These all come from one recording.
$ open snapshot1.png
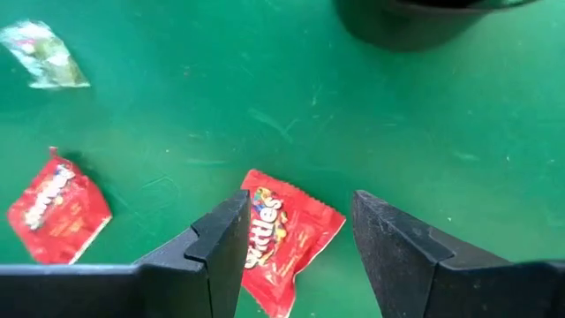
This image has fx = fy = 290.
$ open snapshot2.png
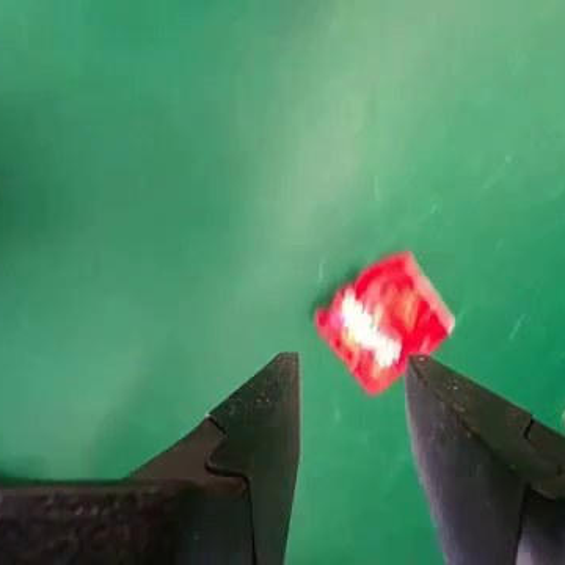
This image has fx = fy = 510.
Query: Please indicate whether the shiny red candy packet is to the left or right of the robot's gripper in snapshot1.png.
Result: left
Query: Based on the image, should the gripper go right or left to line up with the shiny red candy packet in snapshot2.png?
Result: right
